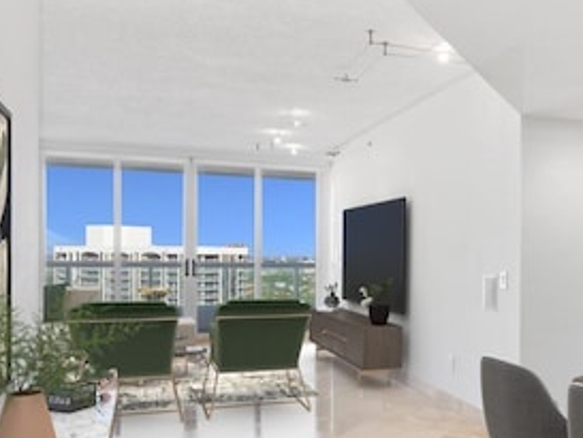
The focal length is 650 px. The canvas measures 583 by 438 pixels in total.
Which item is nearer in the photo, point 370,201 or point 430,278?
point 430,278

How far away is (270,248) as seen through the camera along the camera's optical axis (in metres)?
9.70

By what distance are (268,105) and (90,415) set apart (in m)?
4.47

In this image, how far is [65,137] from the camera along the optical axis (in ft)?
29.3

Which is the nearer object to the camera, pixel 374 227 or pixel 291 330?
pixel 291 330

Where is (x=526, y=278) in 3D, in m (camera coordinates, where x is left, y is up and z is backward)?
(-1.68, -0.43, -4.37)

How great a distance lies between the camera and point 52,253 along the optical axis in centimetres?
938

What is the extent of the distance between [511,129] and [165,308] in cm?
303

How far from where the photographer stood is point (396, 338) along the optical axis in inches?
242

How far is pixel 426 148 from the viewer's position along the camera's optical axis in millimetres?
5974

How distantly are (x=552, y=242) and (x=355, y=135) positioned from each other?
373cm

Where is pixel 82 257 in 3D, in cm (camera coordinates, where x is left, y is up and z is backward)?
(276, -56, -938)

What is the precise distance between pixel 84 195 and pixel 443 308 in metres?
5.79

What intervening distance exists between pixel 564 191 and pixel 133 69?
139 inches

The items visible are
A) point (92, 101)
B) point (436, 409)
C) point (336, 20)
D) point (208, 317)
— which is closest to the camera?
point (336, 20)

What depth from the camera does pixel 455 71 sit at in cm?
511

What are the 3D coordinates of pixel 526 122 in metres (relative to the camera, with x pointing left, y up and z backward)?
(-1.69, 0.69, -4.47)

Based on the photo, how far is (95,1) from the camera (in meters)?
4.17

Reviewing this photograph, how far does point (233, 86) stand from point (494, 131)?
2357 millimetres

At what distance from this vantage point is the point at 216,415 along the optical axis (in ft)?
17.1

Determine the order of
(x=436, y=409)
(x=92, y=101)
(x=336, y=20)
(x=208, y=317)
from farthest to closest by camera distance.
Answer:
1. (x=208, y=317)
2. (x=92, y=101)
3. (x=436, y=409)
4. (x=336, y=20)

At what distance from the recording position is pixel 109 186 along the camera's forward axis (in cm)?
943

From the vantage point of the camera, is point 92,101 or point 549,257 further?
point 92,101
